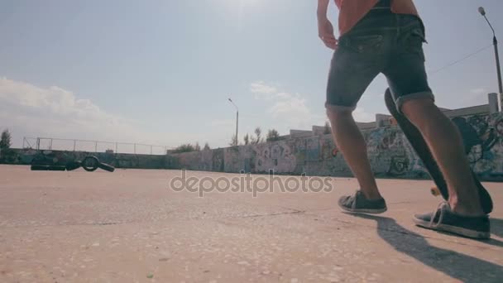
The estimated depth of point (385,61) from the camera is 1.41 meters.
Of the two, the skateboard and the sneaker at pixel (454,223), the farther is the skateboard.
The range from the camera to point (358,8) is 1.46 meters.
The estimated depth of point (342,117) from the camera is 1.61 meters.
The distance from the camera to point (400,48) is 1.36 meters.
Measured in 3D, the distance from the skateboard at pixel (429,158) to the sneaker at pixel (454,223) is 0.38 meters.
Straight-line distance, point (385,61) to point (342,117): 0.32 meters.
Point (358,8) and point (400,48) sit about 0.25 meters from each other.
